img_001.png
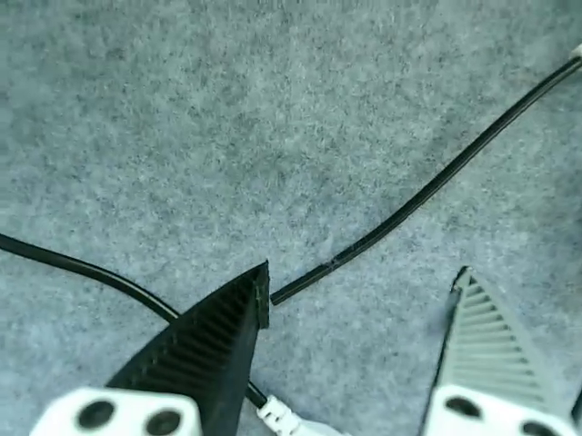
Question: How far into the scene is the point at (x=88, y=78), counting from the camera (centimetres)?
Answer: 14.9

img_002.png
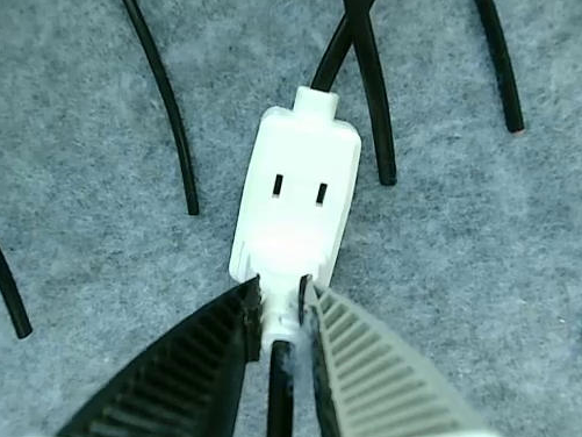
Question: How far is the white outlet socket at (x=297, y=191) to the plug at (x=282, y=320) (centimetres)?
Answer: 3.4

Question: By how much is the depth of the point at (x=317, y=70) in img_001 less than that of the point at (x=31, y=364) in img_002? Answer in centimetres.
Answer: 3.5

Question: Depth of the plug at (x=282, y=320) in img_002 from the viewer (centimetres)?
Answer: 13.4

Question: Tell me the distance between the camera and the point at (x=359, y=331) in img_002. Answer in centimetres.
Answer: 11.3

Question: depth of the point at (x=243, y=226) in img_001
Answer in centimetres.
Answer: 15.3

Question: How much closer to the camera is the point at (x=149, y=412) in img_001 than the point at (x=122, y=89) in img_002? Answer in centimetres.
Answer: 8.0

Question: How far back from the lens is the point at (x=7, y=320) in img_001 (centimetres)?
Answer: 16.2

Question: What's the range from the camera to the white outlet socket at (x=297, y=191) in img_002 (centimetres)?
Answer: 13.8

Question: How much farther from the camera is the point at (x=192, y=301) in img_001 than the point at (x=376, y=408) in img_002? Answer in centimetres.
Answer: 6.9

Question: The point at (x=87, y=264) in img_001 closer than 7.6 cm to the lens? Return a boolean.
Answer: false

